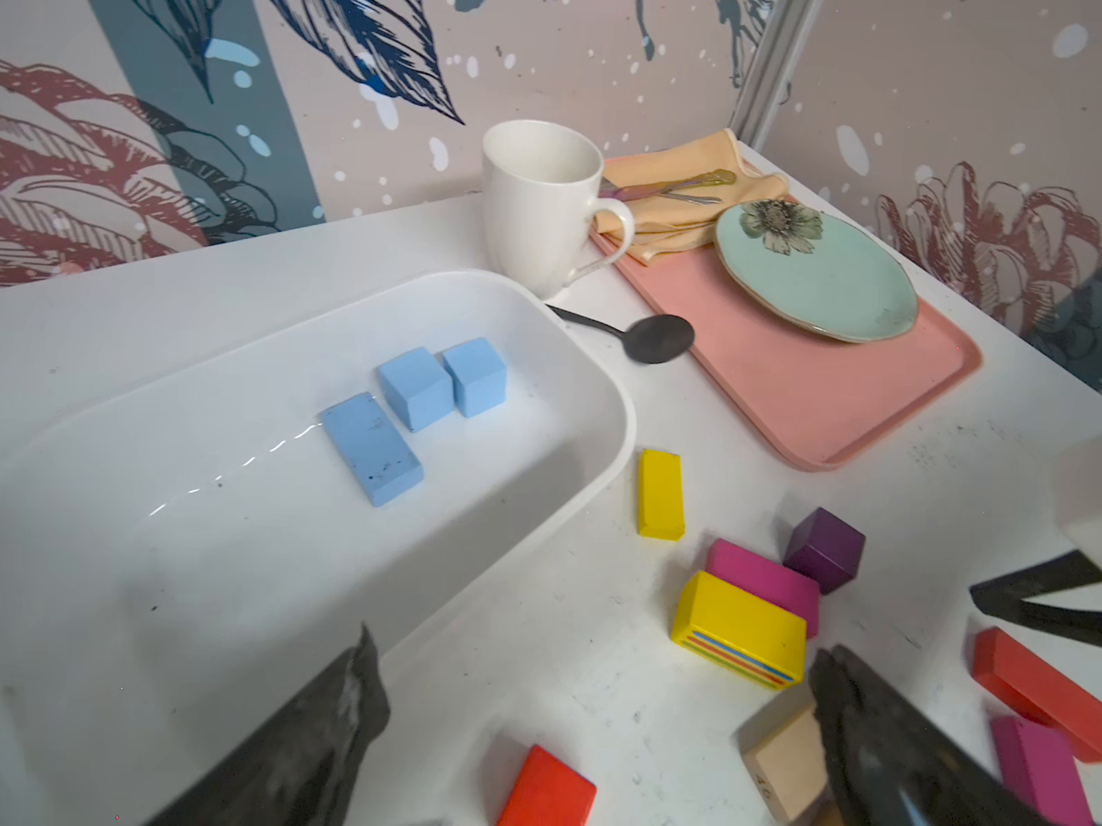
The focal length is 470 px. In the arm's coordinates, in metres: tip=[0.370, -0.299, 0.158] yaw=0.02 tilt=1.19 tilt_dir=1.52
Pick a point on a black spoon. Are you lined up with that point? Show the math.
Black spoon: at (658, 339)
Going straight down, the gripper lands at: (539, 747)
Gap right in the image ≈ 0.071 m
Gap up in the image ≈ 0.239 m
Image right, in the arm's axes = (cos(yaw), sin(yaw)) = (cos(0.02), sin(0.02)) = (1.000, 0.020)
Image up, in the arm's axes = (-sin(yaw), cos(yaw)) = (-0.020, 1.000)
Move = gap right × image right + gap up × image up = 0.071 × (1.000, 0.020) + 0.239 × (-0.020, 1.000) = (0.066, 0.240) m
Target = tip + move = (0.370, -0.299) + (0.066, 0.240) = (0.436, -0.059) m
Distance to move = √(0.066² + 0.240²) = 0.249 m
Lined up (within 0.02 m)? 0.249 ≥ 0.02, so no
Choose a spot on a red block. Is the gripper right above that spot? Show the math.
Red block: at (1016, 675)
Going straight down, the gripper lands at: (539, 747)
Gap right in the image ≈ 0.253 m
Gap up in the image ≈ 0.036 m
Image right, in the arm's axes = (cos(yaw), sin(yaw)) = (cos(0.02), sin(0.02)) = (1.000, 0.020)
Image up, in the arm's axes = (-sin(yaw), cos(yaw)) = (-0.020, 1.000)
Move = gap right × image right + gap up × image up = 0.253 × (1.000, 0.020) + 0.036 × (-0.020, 1.000) = (0.252, 0.041) m
Target = tip + move = (0.370, -0.299) + (0.252, 0.041) = (0.622, -0.258) m
Distance to move = √(0.252² + 0.041²) = 0.255 m
Lined up (within 0.02 m)? 0.255 ≥ 0.02, so no
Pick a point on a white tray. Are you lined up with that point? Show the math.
White tray: at (180, 546)
Going straight down, the gripper lands at: (539, 747)
Gap right in the image ≈ -0.177 m
Gap up in the image ≈ 0.074 m
Image right, in the arm's axes = (cos(yaw), sin(yaw)) = (cos(0.02), sin(0.02)) = (1.000, 0.020)
Image up, in the arm's axes = (-sin(yaw), cos(yaw)) = (-0.020, 1.000)
Move = gap right × image right + gap up × image up = -0.177 × (1.000, 0.020) + 0.074 × (-0.020, 1.000) = (-0.178, 0.070) m
Target = tip + move = (0.370, -0.299) + (-0.178, 0.070) = (0.192, -0.229) m
Distance to move = √((-0.178)² + 0.070²) = 0.191 m
Lined up (within 0.02 m)? 0.191 ≥ 0.02, so no
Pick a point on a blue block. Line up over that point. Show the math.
Blue block: at (364, 434)
Going straight down, the gripper lands at: (539, 747)
Gap right in the image ≈ -0.107 m
Gap up in the image ≈ 0.133 m
Image right, in the arm's axes = (cos(yaw), sin(yaw)) = (cos(0.02), sin(0.02)) = (1.000, 0.020)
Image up, in the arm's axes = (-sin(yaw), cos(yaw)) = (-0.020, 1.000)
Move = gap right × image right + gap up × image up = -0.107 × (1.000, 0.020) + 0.133 × (-0.020, 1.000) = (-0.110, 0.131) m
Target = tip + move = (0.370, -0.299) + (-0.110, 0.131) = (0.260, -0.168) m
Distance to move = √((-0.110)² + 0.131²) = 0.171 m
Lined up before the move (within 0.02 m)? 0.171 ≥ 0.02, so no
